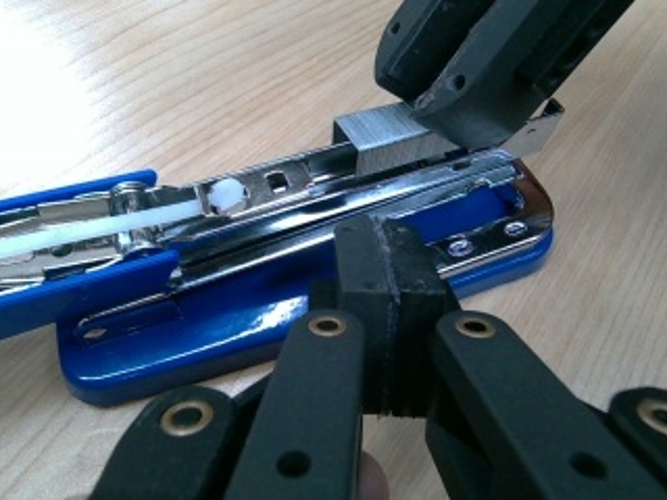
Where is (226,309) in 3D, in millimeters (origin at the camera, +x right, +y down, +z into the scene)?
(-25, 14, 106)

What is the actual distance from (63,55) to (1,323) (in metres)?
0.133

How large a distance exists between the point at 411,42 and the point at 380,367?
75mm

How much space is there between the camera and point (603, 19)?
87mm

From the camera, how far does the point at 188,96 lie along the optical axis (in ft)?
0.541

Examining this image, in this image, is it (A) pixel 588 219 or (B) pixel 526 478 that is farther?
(A) pixel 588 219

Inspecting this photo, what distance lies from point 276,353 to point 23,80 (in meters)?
0.143

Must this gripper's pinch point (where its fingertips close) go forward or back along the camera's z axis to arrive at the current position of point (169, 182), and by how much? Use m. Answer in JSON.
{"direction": "forward", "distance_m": 0.030}

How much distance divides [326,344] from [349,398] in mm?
11

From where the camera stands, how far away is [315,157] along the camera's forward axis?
108 millimetres

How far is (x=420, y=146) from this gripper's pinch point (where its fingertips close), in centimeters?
3.1

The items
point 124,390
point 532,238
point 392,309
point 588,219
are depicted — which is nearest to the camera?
point 392,309

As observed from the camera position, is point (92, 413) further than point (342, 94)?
No

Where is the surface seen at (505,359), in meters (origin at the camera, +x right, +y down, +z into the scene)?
(0.023, 0.015, 0.060)

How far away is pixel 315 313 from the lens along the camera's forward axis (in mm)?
69

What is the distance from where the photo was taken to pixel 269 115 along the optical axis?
163 mm

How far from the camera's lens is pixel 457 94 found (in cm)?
9.4

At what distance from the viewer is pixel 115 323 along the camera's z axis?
0.099 meters

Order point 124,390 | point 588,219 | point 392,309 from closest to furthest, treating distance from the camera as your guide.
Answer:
point 392,309 → point 124,390 → point 588,219

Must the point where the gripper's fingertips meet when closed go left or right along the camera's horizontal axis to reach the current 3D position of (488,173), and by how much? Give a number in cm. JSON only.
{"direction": "right", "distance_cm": 3.4}

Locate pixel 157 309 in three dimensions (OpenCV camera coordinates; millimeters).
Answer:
(-40, 13, 102)

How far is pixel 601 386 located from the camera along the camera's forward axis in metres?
0.116

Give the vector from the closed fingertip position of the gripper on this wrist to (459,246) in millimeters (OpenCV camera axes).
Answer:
(25, -3, 7)

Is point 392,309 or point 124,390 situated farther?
point 124,390

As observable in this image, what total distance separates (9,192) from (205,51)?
0.091 m

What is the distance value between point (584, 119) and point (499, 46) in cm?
10.9

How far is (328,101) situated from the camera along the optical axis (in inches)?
6.68
